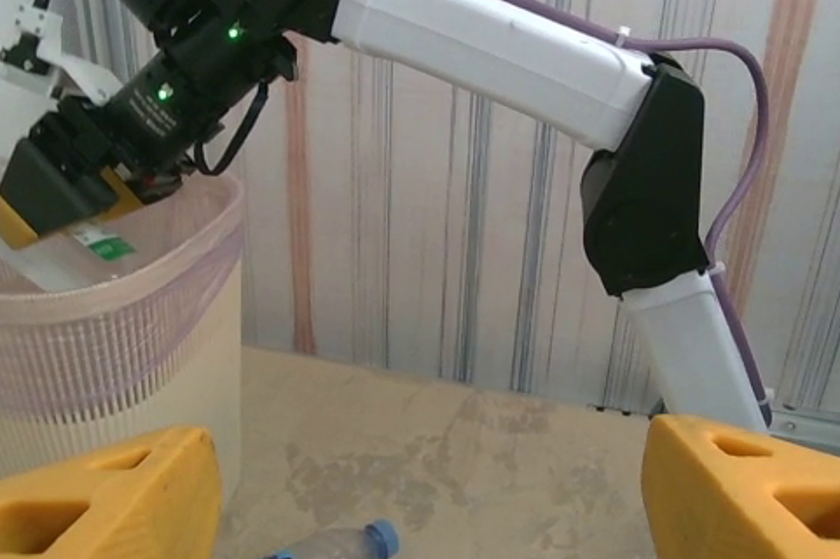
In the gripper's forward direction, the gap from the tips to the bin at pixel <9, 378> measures 0.259 meters.
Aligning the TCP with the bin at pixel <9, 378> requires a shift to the left.
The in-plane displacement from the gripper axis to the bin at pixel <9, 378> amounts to 0.259 meters to the left and 0.213 meters down.
